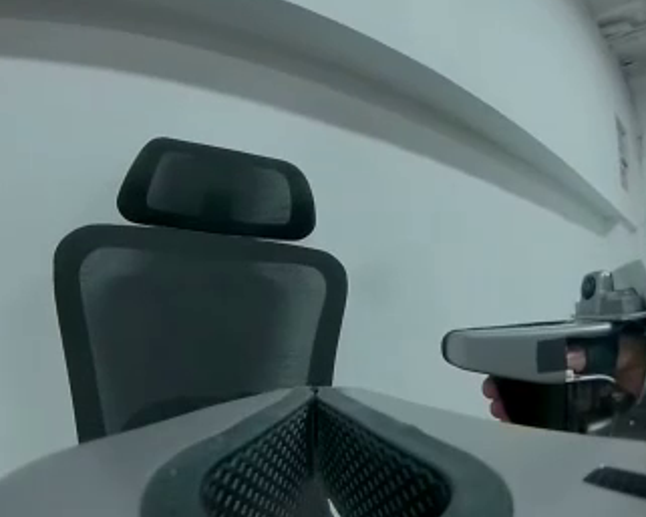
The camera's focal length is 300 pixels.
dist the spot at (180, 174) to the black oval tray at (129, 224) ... black oval tray not found
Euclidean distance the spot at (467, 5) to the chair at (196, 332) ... 1.090 meters
